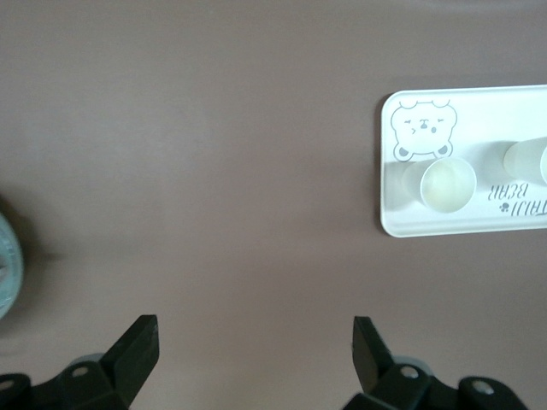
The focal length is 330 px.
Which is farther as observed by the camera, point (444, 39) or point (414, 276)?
point (414, 276)

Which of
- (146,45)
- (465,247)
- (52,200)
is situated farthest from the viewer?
(465,247)

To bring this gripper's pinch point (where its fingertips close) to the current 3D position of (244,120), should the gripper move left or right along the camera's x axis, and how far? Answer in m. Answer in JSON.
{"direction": "left", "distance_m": 0.037}

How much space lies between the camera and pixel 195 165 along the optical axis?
497 millimetres

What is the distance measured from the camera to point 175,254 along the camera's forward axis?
1.706 ft

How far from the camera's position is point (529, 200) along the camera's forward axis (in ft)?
1.75

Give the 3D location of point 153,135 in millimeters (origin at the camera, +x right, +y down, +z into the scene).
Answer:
(-181, -108, 486)

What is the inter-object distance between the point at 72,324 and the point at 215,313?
0.23 m

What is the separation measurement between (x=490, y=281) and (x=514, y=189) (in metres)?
0.16

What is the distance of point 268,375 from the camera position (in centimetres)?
56.5

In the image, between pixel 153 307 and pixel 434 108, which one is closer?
pixel 434 108

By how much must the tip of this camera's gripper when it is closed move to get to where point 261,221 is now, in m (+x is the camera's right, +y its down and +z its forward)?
(-0.013, -0.042, 0.353)

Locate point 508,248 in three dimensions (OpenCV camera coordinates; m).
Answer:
(0.386, 0.067, 0.547)

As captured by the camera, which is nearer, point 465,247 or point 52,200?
point 52,200

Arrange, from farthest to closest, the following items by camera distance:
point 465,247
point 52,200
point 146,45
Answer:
point 465,247 → point 52,200 → point 146,45

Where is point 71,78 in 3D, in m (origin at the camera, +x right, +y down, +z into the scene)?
(-0.291, -0.186, 0.467)

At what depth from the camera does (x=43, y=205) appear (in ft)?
1.63

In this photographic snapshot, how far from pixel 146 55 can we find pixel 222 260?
0.32 m

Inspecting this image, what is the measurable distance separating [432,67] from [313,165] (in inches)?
8.98

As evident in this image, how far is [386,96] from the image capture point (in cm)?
49.3

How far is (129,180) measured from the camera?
496mm

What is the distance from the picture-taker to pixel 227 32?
46.6 centimetres

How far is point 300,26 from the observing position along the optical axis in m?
0.47

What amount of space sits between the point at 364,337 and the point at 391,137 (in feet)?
1.40

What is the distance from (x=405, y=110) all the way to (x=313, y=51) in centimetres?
16.3

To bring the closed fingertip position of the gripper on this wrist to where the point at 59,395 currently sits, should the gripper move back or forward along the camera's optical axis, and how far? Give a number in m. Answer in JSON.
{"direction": "back", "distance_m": 0.067}

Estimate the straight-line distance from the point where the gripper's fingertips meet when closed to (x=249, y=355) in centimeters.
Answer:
43.6
